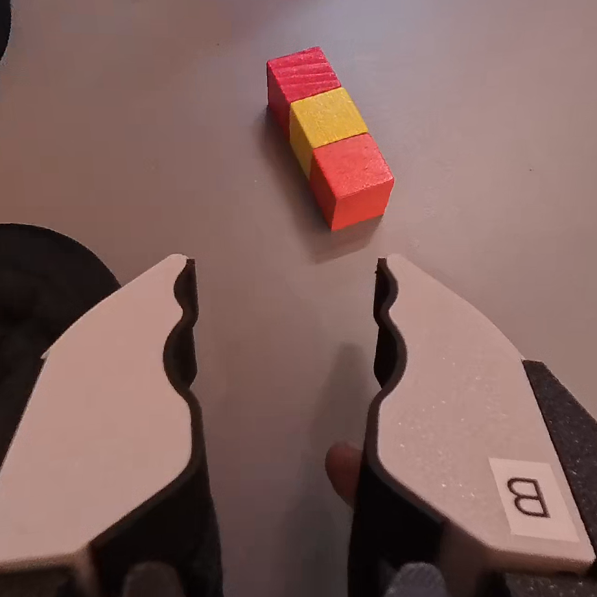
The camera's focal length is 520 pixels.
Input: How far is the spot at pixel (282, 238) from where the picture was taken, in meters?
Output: It's 0.177 m away.
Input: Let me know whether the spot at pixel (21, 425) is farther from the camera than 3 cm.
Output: yes
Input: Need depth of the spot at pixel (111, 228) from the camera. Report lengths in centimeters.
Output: 17.7 cm or so.
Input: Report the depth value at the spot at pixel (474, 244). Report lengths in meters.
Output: Close to 0.178 m.
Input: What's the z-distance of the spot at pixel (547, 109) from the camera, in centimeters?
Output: Maybe 20.0 cm.
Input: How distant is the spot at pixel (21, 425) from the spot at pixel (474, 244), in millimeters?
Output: Just about 147 mm.
